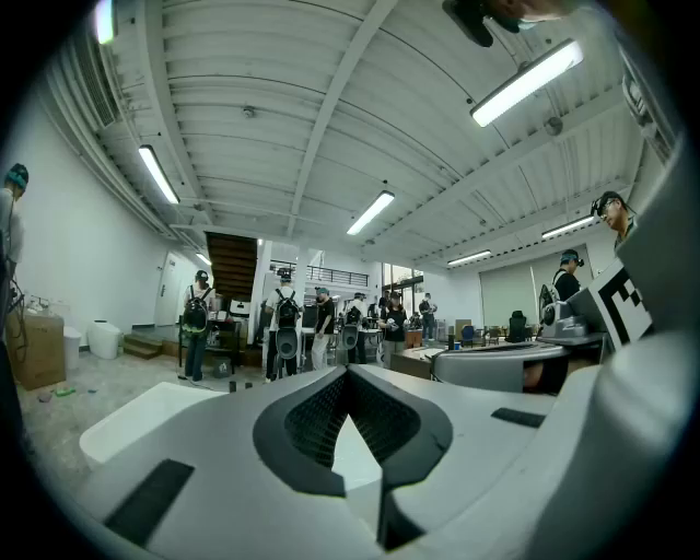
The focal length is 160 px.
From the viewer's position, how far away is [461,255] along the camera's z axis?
4040 millimetres

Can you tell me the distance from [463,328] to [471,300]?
1.047m

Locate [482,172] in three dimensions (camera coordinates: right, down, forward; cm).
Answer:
(161.1, -127.6, 148.1)

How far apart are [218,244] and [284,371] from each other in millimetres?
3202

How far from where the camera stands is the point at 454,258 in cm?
428.6

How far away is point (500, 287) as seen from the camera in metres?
4.059

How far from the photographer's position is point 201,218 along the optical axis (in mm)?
2546

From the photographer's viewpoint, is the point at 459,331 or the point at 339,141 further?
the point at 459,331

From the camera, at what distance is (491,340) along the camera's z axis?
3810 millimetres

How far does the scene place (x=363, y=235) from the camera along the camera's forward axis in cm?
359.5

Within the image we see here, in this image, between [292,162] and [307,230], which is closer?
[292,162]

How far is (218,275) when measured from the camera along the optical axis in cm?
382.8

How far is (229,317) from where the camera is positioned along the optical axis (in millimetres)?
3153

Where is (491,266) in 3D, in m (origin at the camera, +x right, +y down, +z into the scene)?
(4.425, -0.345, 4.242)

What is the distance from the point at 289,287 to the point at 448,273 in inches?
208.41

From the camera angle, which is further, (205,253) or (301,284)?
(205,253)

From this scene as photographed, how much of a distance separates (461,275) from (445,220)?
323.8cm

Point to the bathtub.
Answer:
(136, 421)
